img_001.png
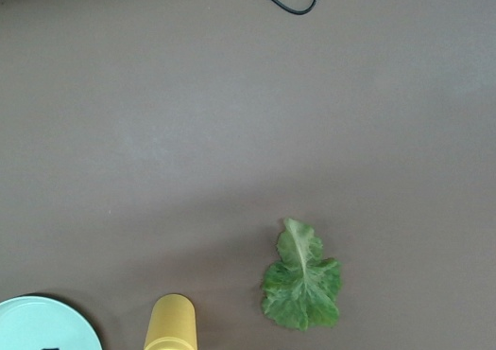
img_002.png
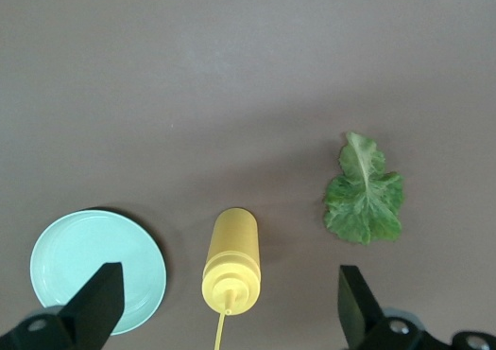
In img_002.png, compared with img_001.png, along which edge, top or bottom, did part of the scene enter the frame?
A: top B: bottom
B: bottom
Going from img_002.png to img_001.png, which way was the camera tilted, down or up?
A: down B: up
B: up
